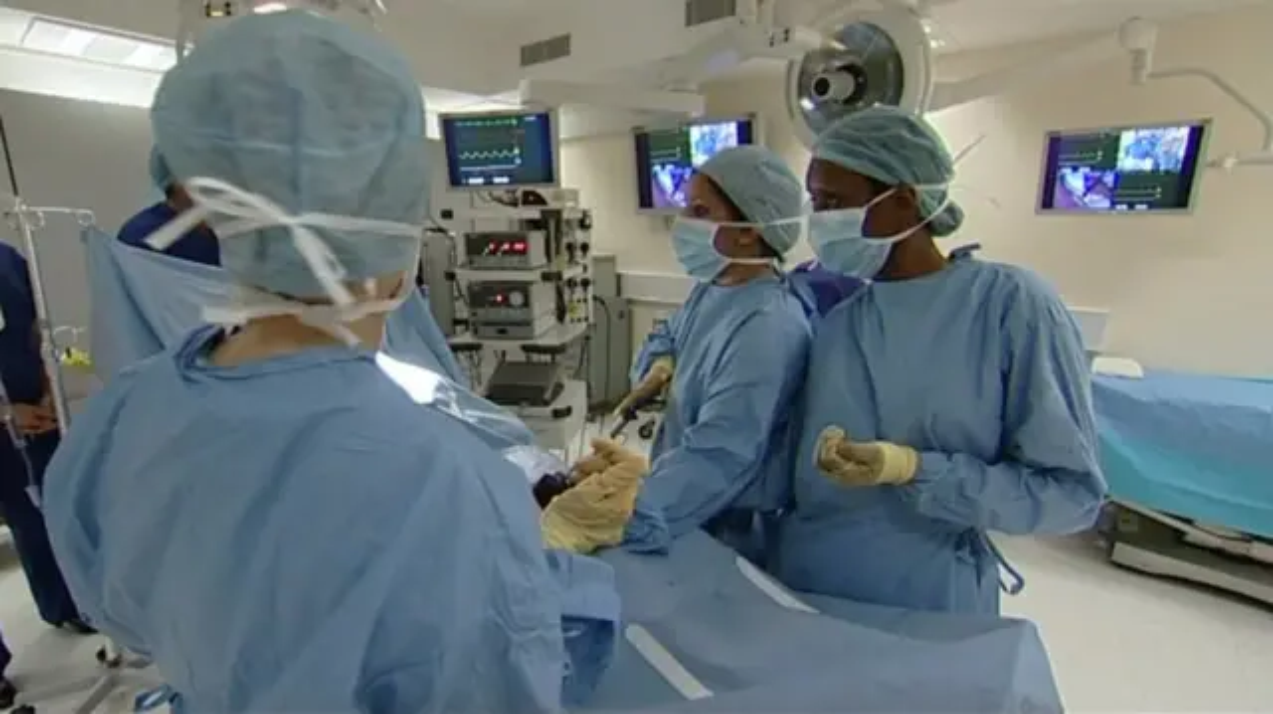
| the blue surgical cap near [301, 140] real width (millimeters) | 210 |
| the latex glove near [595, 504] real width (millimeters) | 90 |
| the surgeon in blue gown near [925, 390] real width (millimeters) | 399 |
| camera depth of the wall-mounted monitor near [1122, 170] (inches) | 122.5 |
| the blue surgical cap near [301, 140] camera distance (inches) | 28.8 |
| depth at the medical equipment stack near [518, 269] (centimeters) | 301.0 |
